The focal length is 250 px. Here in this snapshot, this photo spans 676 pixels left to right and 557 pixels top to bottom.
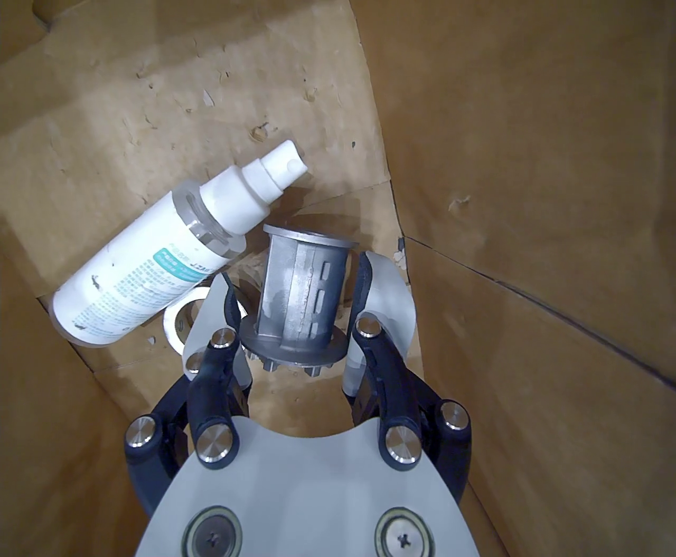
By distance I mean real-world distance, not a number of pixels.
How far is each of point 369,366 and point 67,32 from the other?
7.39 inches

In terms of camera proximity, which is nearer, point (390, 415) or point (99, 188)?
point (390, 415)

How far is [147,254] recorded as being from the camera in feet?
0.337

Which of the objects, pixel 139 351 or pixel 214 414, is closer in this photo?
pixel 214 414

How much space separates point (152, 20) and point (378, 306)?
0.155 meters

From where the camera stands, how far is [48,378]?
5.23 inches

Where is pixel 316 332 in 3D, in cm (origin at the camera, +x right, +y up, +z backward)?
(-0.4, -2.5, -10.2)

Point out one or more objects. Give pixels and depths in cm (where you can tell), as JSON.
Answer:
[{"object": "smooth white plastic spray bottle", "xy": [149, 268], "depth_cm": 10.5}, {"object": "white ring", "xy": [177, 324]}]

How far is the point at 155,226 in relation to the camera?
0.100m

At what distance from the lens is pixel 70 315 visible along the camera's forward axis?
0.111 metres

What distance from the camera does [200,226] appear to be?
0.331 feet

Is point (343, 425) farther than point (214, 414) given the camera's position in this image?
Yes

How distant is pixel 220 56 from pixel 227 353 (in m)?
0.125

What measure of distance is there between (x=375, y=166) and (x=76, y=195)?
151 mm

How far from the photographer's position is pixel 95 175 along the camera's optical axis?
120 mm

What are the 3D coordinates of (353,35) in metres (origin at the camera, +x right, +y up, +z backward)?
(0.014, 0.106, -0.107)

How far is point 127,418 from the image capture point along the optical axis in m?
0.174

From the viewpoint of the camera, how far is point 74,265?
134mm
